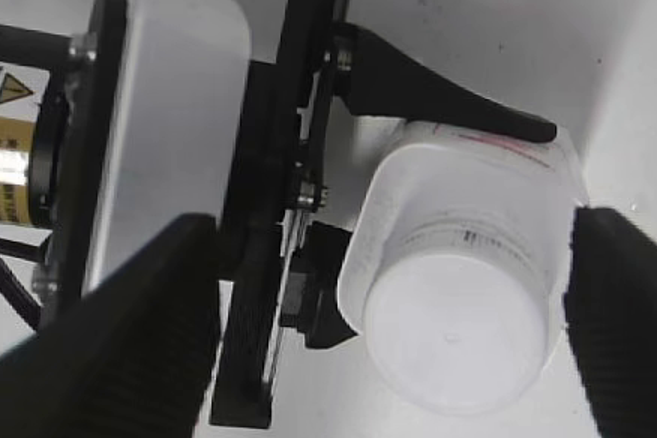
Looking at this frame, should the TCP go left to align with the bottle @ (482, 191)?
no

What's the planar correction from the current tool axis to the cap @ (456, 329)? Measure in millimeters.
13 mm to the right; 30 mm down

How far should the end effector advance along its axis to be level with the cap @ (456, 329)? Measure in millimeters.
19 mm

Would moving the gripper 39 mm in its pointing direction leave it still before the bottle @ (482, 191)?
yes

